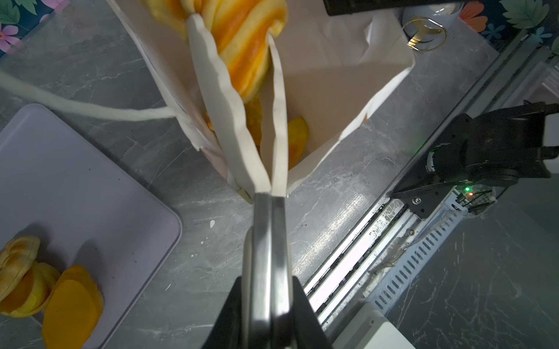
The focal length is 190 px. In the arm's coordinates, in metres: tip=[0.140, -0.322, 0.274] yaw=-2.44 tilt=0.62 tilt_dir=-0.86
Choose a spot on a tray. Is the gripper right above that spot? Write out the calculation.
Tray: at (76, 181)
Spot straight below the gripper: (266, 289)
Offset right in the picture: about -0.351 m
Offset up in the picture: about 0.087 m
Picture right, in the arm's axes = (cos(yaw), sin(yaw)) = (cos(-2.44), sin(-2.44)) = (-0.764, -0.645)
Picture up, in the arm's axes = (-sin(yaw), cos(yaw)) = (0.645, -0.764)
Move = offset right * picture right + offset up * picture up = -0.351 * (-0.764, -0.645) + 0.087 * (0.645, -0.764) = (0.324, 0.160) m
Target = tip + move = (0.140, -0.322) + (0.324, 0.160) = (0.464, -0.162) m
Distance to move = sqrt(0.324^2 + 0.160^2) = 0.361 m
Lined up (within 0.02 m)? 0.361 >= 0.02, so no
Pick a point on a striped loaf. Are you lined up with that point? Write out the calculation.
Striped loaf: at (244, 51)
Spot straight below the gripper: (266, 289)
Offset right in the picture: about -0.011 m
Offset up in the picture: about 0.115 m
Picture right, in the arm's axes = (cos(yaw), sin(yaw)) = (cos(-2.44), sin(-2.44)) = (-0.764, -0.645)
Picture up, in the arm's axes = (-sin(yaw), cos(yaw)) = (0.645, -0.764)
Move = offset right * picture right + offset up * picture up = -0.011 * (-0.764, -0.645) + 0.115 * (0.645, -0.764) = (0.083, -0.081) m
Target = tip + move = (0.140, -0.322) + (0.083, -0.081) = (0.223, -0.403) m
Distance to move = sqrt(0.083^2 + (-0.081)^2) = 0.116 m
Lined up (within 0.02 m)? 0.116 >= 0.02, so no
